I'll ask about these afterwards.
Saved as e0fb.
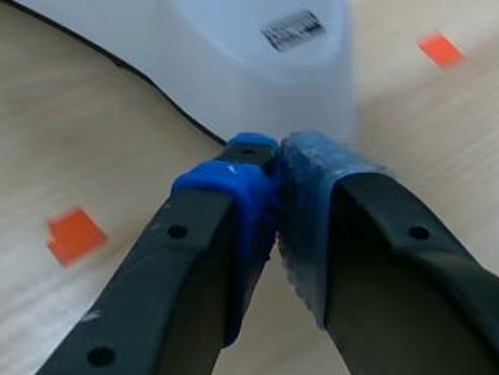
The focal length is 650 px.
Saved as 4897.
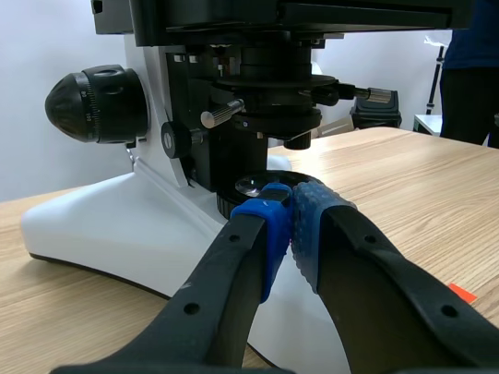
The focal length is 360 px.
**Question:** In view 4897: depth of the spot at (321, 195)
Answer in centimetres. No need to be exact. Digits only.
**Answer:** 12

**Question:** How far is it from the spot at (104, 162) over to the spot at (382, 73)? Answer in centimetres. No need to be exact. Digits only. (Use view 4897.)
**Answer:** 145

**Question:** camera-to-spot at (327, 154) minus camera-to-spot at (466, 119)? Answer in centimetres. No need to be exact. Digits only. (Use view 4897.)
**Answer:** -40

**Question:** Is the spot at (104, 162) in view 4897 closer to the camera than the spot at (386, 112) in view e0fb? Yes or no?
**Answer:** no

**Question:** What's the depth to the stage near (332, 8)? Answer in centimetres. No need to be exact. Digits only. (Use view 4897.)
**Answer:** 12

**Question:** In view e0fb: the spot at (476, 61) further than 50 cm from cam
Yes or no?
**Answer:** no

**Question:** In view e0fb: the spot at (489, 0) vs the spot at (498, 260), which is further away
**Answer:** spot at (489, 0)

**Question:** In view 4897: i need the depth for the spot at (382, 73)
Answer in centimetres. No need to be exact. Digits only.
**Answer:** 190

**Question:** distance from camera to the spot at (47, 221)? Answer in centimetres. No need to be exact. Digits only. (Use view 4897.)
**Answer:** 27

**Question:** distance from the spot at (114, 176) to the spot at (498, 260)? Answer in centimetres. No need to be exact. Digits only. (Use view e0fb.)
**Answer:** 16

